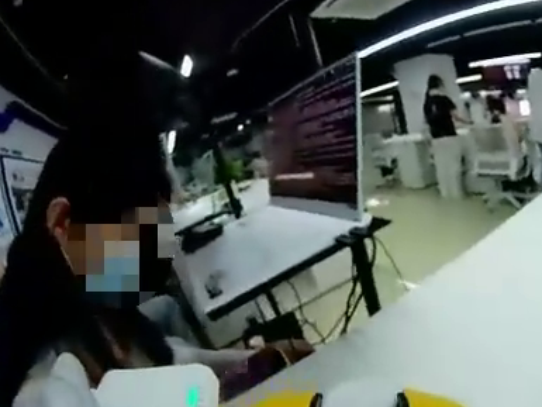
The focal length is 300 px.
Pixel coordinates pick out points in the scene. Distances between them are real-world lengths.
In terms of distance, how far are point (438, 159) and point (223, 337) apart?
9.679 ft

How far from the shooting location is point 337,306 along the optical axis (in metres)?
1.682

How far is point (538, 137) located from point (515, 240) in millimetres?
2400

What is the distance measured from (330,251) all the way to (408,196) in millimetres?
3678

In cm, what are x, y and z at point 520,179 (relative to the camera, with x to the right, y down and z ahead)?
(240.1, -34.8, 219.0)

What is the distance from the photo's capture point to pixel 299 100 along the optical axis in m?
0.544

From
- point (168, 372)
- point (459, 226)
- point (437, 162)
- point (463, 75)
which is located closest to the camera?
point (168, 372)

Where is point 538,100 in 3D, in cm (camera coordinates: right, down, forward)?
(223.3, -107.2, 174.4)

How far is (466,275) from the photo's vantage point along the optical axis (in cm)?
42.0

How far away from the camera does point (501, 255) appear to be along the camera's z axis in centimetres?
43.2

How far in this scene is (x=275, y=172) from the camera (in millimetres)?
669

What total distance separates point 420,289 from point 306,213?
0.242 m

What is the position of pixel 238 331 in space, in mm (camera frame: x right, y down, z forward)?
(-213, 715, 1596)

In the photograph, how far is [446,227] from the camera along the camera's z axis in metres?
2.345

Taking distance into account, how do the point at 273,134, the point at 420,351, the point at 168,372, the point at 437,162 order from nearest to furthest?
the point at 168,372 < the point at 420,351 < the point at 273,134 < the point at 437,162

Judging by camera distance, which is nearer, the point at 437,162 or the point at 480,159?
the point at 480,159

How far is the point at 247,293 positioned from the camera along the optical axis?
0.342 metres

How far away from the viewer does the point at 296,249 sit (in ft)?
1.310

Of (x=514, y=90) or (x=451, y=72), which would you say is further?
(x=451, y=72)

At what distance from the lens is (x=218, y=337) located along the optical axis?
1608 mm

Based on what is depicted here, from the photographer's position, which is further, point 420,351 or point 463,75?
point 463,75

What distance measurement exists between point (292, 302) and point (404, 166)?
2817mm

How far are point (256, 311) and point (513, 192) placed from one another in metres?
2.787
